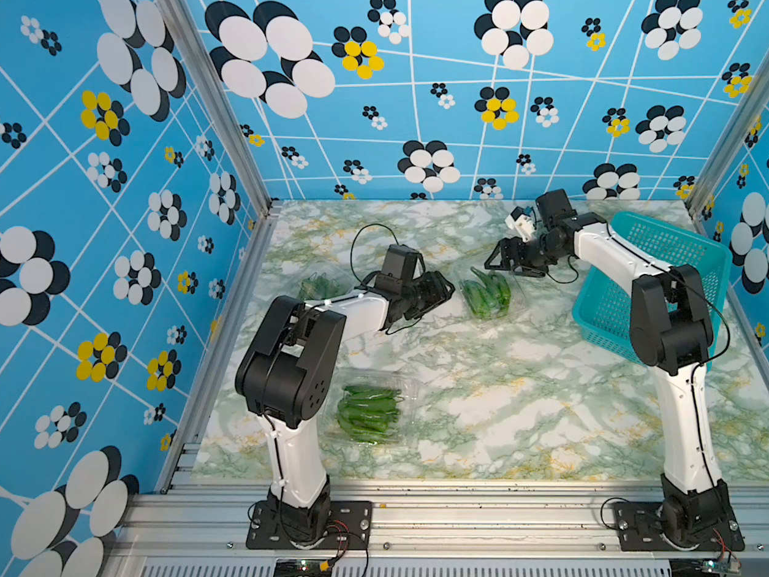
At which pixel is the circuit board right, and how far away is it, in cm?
(689, 573), 71.2 cm
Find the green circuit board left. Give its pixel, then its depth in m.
(284, 568), 0.732 m
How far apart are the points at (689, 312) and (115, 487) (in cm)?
94.6
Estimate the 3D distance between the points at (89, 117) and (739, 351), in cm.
125.9
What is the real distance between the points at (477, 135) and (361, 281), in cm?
51.1
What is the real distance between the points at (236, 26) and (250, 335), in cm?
63.8
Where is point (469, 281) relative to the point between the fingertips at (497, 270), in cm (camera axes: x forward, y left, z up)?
2.3, 6.2, -2.7
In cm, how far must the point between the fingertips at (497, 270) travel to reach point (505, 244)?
10.1
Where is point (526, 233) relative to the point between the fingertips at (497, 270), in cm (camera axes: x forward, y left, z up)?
-5.3, -5.7, 8.0
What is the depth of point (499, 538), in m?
0.742
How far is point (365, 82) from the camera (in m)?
1.001
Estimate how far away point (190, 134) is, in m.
0.938
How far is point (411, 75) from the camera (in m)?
0.989
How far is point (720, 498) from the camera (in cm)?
65.0
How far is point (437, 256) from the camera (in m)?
1.119
